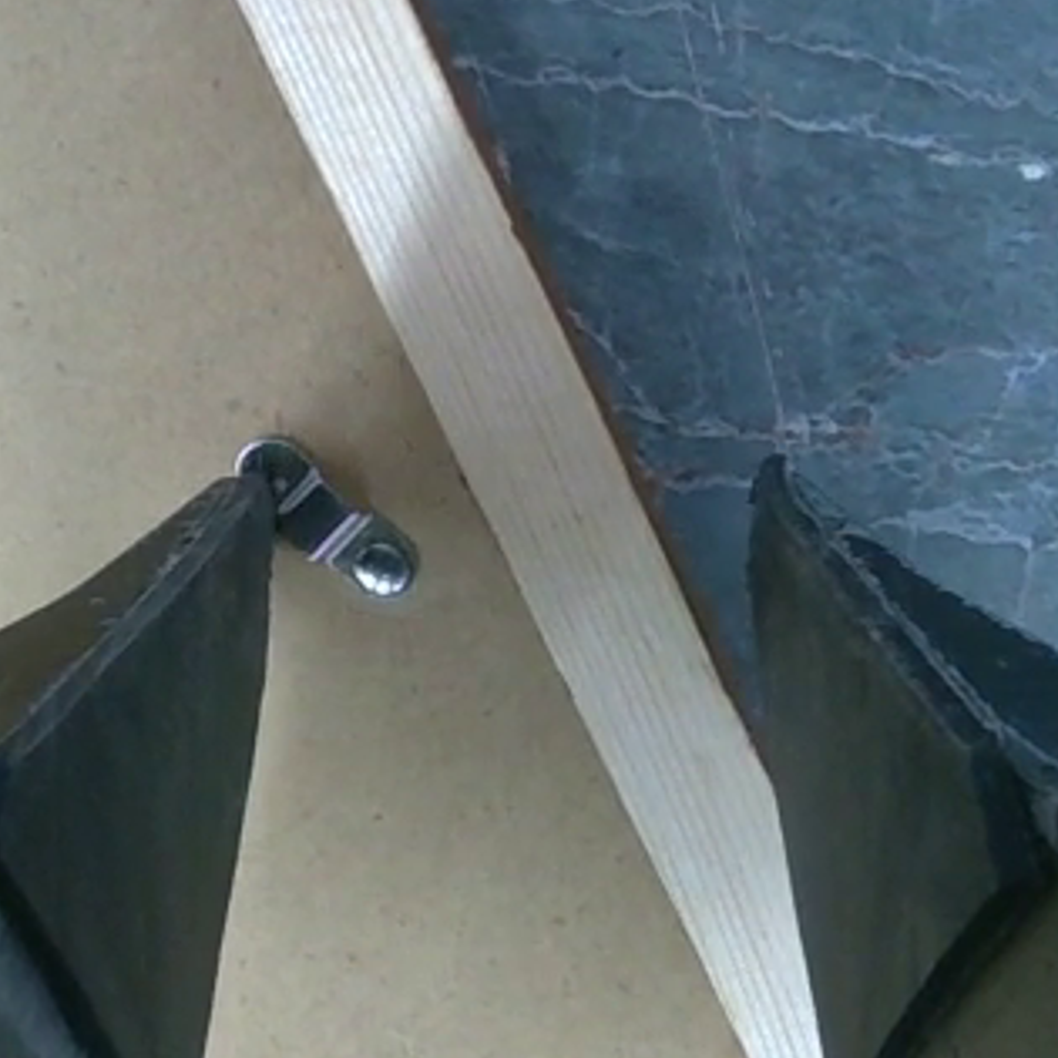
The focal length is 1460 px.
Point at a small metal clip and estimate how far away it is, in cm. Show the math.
Location: (347, 539)
Endpoints: (243, 451), (407, 589)
Apparent span = sqrt((407 - 243)^2 + (589 - 451)^2) = 214 px
Actual span: about 2.4 cm
Depth = focal length * actual span / apparent span = 1460 * 2.4 / 214 = 16.4 cm
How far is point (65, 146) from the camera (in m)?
0.154
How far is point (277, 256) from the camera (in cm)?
15.6
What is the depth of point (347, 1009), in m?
0.176
